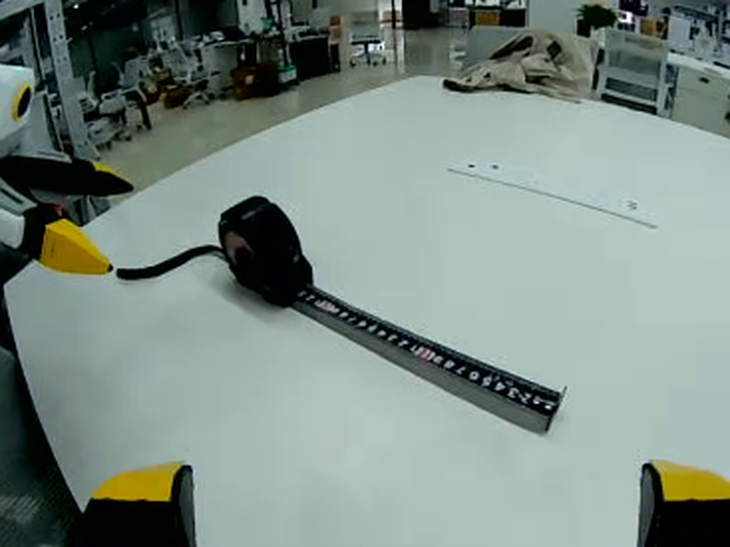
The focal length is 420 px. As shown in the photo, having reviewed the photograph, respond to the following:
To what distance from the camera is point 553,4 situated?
430.1 centimetres

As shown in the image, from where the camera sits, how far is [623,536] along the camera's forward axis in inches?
6.83

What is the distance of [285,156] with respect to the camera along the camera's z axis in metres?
0.681

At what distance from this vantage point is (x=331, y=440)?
26.1 cm

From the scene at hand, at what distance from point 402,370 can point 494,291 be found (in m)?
0.119

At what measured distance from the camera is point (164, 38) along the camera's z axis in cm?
512.2

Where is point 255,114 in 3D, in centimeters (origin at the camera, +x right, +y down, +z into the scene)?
(-107.4, -150.3, 373.8)

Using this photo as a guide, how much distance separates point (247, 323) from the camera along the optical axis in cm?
36.1

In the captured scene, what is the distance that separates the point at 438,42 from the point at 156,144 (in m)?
3.865

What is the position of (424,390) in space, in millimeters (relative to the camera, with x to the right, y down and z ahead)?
(41, 82, 285)

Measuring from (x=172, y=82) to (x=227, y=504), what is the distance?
18.950ft

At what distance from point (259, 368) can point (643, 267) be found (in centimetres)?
37.3

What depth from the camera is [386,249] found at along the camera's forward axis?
427 mm

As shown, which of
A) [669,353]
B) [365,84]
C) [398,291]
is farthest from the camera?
[365,84]

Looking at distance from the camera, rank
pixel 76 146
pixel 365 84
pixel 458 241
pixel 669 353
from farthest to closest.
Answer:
pixel 365 84, pixel 76 146, pixel 458 241, pixel 669 353

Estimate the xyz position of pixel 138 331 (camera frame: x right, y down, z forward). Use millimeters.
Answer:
(-223, 55, 368)

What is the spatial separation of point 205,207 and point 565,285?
0.470 m

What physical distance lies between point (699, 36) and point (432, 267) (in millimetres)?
5719

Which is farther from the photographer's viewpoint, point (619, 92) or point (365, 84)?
point (365, 84)

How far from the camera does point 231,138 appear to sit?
3.204m

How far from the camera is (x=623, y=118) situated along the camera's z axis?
76.4 cm

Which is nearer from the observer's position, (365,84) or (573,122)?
(573,122)

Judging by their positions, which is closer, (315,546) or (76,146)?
(315,546)
